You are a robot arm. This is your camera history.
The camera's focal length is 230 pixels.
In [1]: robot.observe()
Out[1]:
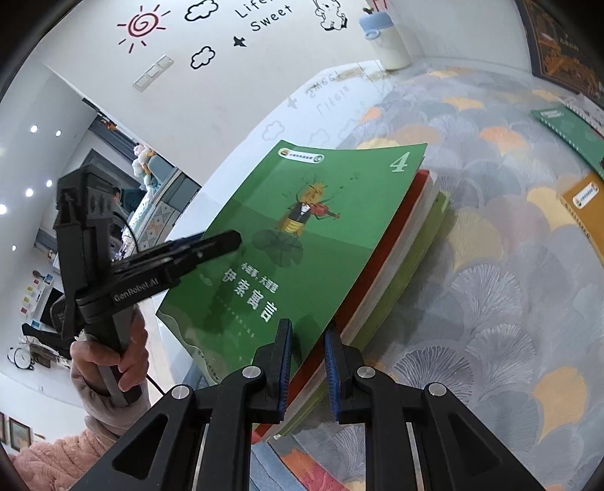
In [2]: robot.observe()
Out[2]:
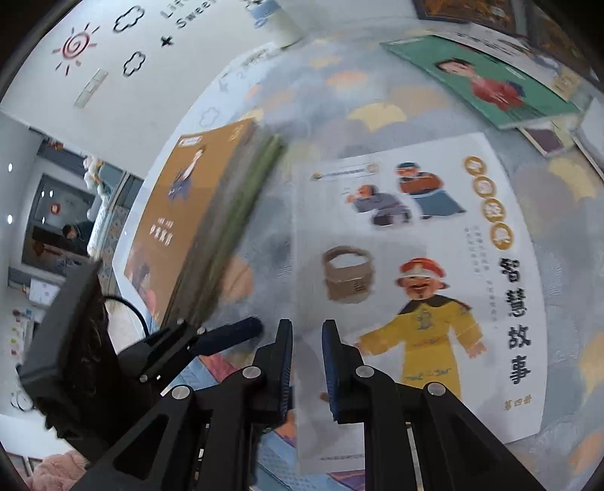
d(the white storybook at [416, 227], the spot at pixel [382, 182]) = 44 millimeters
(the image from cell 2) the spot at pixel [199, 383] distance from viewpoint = 201 millimeters
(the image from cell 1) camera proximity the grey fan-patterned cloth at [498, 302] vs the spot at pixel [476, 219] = the grey fan-patterned cloth at [498, 302]
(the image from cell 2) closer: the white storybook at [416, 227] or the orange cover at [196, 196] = the white storybook
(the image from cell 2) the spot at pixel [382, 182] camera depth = 158 millimeters
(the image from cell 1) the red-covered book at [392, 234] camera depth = 133 millimeters
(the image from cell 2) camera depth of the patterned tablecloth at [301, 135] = 212 millimeters
